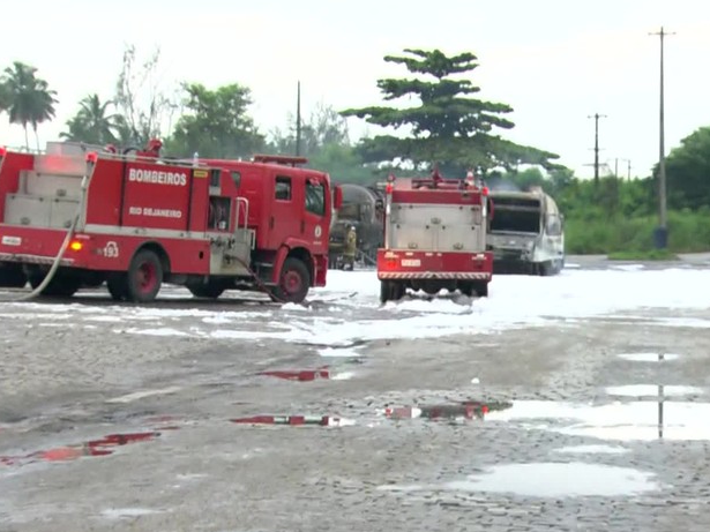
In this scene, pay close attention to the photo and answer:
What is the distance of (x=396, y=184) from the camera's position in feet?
98.3

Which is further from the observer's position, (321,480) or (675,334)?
(675,334)

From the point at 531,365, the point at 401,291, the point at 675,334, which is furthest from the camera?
the point at 401,291

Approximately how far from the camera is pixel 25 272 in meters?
25.1

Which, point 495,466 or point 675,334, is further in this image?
point 675,334

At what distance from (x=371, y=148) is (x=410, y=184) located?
40810 mm

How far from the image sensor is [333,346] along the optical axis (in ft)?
56.1

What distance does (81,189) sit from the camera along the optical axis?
2312cm

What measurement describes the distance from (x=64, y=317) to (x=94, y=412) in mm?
8603

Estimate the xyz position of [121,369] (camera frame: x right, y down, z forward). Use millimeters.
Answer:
(-2426, 1081, 13843)

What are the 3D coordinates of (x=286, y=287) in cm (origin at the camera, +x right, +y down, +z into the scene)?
(-137, 44, 2662)

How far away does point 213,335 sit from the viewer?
17.8 metres

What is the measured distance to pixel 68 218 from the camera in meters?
23.4

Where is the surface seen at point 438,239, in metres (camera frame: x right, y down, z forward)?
(1.84, -0.59, 29.26)

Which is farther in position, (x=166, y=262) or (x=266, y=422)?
(x=166, y=262)

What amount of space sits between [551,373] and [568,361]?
50.3 inches

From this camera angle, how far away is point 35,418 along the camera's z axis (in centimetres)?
1056

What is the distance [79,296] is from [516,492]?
64.7 feet

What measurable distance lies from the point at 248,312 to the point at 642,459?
14.7 m

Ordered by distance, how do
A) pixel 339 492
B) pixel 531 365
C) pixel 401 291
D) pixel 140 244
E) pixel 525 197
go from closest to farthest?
1. pixel 339 492
2. pixel 531 365
3. pixel 140 244
4. pixel 401 291
5. pixel 525 197

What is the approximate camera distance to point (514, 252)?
136 ft

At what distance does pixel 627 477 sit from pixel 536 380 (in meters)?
5.26

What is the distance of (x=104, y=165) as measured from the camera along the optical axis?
2326cm
